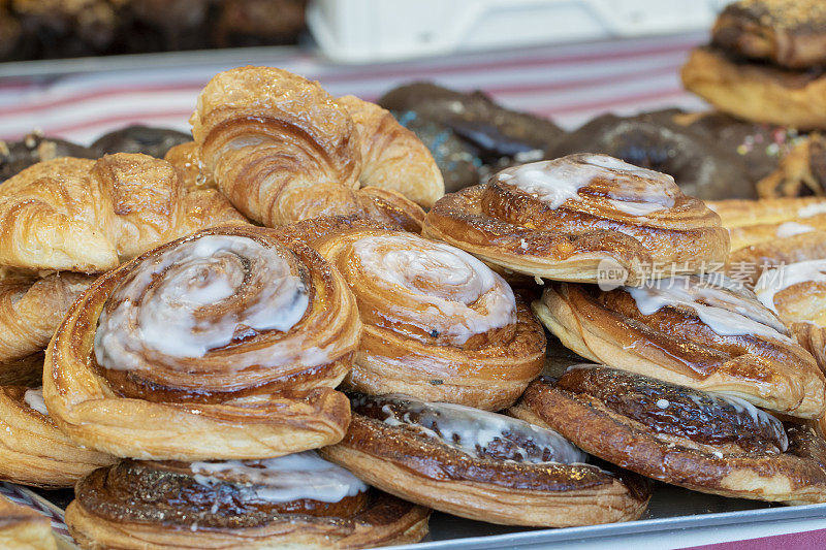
Taking depth into account, the chocolate filled pastry at (481, 465) and the surface at (718, 301) are 13 centimeters apart.
In this image, the depth of the swirled pastry at (236, 508) is roughly 45 centimeters.
A string stretched from the swirled pastry at (236, 508) to the surface at (779, 369) would measure 20 centimeters.
The chocolate filled pastry at (481, 465) sits 46 centimeters from the camera.
